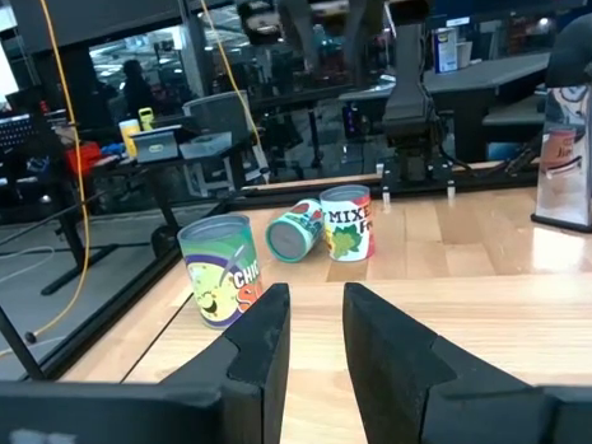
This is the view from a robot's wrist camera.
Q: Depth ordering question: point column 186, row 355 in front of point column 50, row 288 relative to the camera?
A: yes
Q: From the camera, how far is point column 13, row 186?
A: roughly 228.9 centimetres
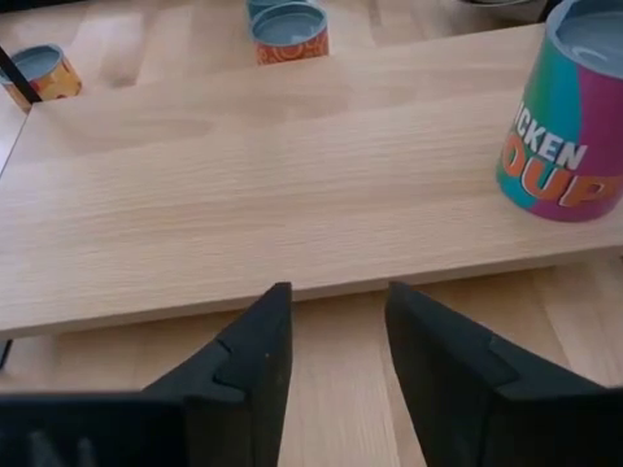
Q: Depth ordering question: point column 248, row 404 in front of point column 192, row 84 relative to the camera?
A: yes
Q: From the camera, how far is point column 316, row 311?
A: roughly 25.2 centimetres
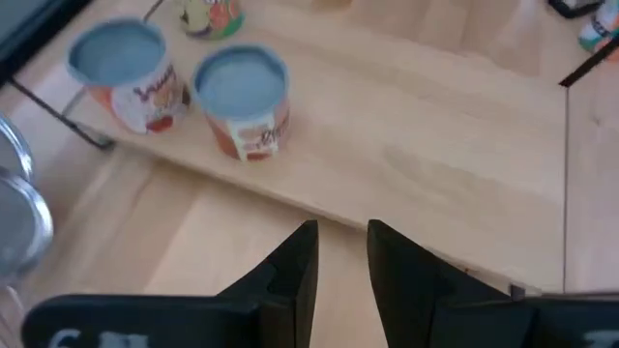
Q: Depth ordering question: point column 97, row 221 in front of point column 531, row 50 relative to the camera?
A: yes
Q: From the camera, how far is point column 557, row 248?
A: roughly 22.7 centimetres
